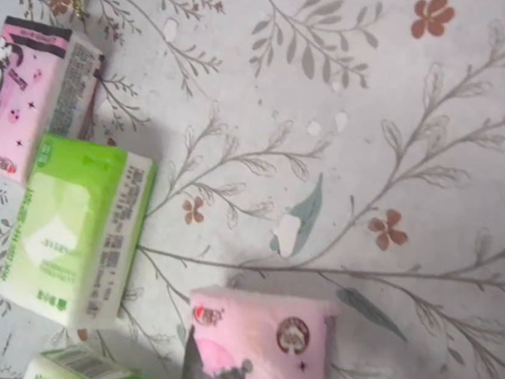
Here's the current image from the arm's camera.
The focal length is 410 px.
Q: If the camera had to dodge the green-and-white tissue pack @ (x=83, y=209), which way should it dodge, right or left?
A: right
Q: To slide the green-and-white tissue pack to the nearest side edge of the photo, which way should it move, right or left?
A: left
